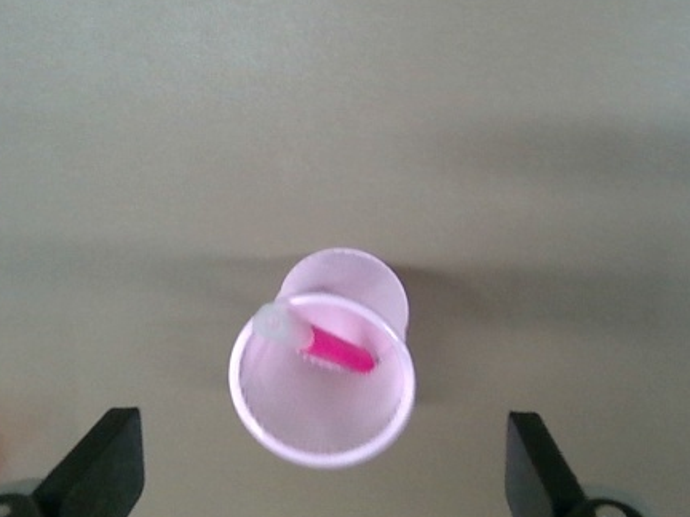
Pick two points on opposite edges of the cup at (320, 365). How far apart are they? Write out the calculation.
True size ≈ 12.2 cm
Edges: (310, 256), (330, 468)
Apparent size = √((330 − 310)² + (468 − 256)²) = 213 px
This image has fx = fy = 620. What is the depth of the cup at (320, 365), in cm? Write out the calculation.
Distance = focal length × true size ÷ apparent size = 620 × 12.2 ÷ 213 = 35.5 cm
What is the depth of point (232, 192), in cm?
38.1
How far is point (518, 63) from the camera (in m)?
0.353
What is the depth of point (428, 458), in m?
0.410
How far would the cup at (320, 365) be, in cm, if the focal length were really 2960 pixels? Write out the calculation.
Distance = focal length × true size ÷ apparent size = 2960 × 12.2 ÷ 213 = 169.5 cm
